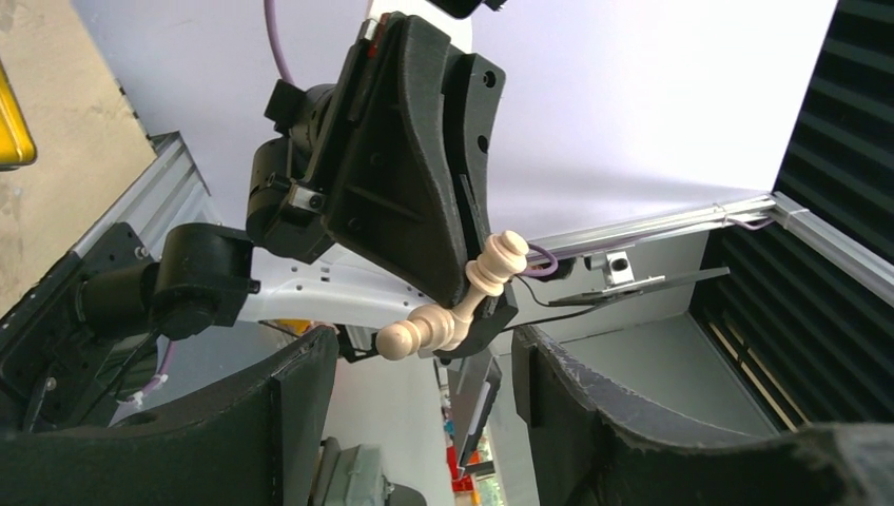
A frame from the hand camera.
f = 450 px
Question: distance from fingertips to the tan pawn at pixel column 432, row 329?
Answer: 0.1 in

